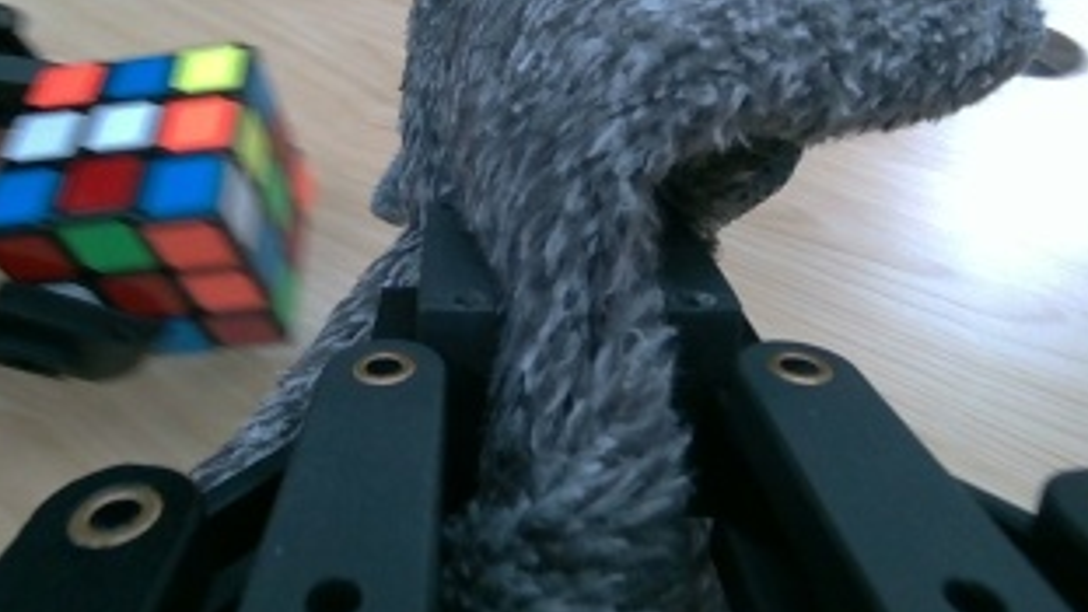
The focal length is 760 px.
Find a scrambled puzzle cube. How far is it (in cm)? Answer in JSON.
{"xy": [145, 208], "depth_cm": 16.3}
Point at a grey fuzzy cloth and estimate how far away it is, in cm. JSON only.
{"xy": [701, 5], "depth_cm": 7.7}
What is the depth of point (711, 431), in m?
0.077
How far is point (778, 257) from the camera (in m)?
0.268
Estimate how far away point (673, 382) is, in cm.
7.6
